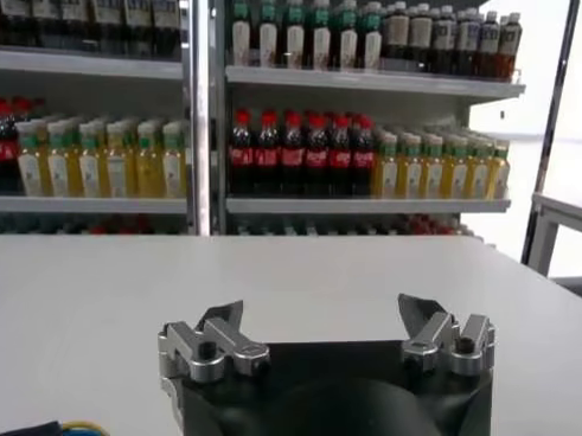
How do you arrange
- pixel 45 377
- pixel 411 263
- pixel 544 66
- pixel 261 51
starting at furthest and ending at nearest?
pixel 544 66
pixel 261 51
pixel 411 263
pixel 45 377

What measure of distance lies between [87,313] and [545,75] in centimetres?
190.8

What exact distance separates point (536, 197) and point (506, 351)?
0.88 m

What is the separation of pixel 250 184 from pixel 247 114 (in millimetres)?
197

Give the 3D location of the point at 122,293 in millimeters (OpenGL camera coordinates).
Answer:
(-180, -81, -432)

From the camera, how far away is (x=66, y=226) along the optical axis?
4.275 feet

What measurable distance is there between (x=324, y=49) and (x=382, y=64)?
0.18 metres

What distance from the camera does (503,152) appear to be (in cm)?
118.9

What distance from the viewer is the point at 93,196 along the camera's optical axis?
1106 mm

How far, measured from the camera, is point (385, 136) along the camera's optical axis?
1.16 meters

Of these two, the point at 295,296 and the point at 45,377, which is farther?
the point at 295,296

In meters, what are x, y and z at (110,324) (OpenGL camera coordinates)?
(-0.168, -0.100, -0.376)

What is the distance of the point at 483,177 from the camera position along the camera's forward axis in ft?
3.92

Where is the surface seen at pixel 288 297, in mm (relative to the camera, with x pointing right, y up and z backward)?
(-2, -88, -434)

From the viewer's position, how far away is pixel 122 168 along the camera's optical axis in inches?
43.12

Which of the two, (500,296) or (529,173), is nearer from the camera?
(500,296)

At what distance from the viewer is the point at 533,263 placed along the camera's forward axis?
109.7 cm

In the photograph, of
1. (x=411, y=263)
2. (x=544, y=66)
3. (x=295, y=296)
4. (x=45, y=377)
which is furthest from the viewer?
(x=544, y=66)

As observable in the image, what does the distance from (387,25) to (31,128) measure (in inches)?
39.50

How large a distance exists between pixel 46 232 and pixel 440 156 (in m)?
1.24

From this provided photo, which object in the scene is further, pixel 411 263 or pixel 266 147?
pixel 266 147

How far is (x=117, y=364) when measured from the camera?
1.051 feet

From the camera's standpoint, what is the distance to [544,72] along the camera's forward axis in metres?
1.61
